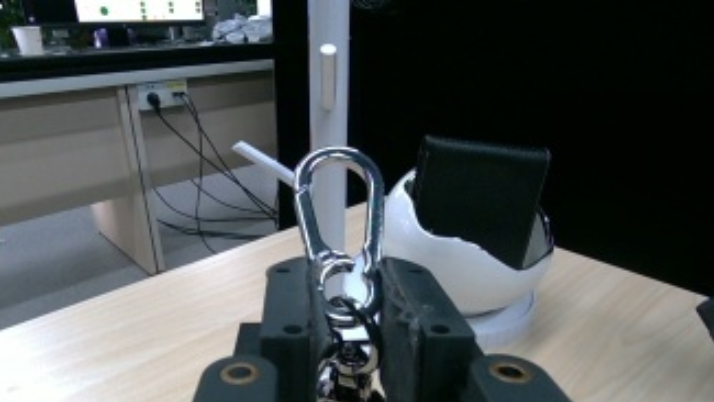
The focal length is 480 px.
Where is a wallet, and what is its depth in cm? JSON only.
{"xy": [477, 187], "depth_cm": 35.9}
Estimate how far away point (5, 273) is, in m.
1.800
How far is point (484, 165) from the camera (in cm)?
35.4
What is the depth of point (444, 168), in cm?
35.5
